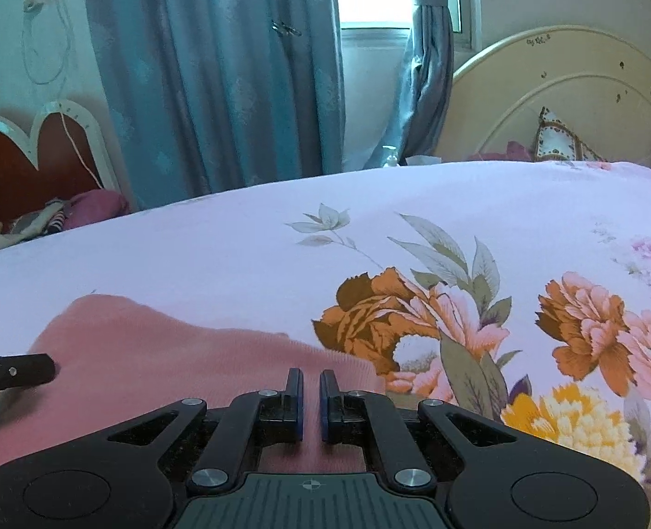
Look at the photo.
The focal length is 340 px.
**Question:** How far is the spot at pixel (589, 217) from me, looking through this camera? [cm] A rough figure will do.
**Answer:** 31

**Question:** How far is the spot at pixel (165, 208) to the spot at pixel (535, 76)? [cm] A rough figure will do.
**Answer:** 131

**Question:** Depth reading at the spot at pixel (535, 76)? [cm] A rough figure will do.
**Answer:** 98

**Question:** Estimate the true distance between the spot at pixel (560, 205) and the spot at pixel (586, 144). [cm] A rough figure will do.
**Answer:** 112

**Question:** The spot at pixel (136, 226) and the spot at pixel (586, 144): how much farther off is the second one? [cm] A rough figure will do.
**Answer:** 64

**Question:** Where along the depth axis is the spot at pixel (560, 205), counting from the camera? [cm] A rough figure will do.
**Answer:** 34

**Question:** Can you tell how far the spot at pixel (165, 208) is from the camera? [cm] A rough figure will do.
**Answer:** 41

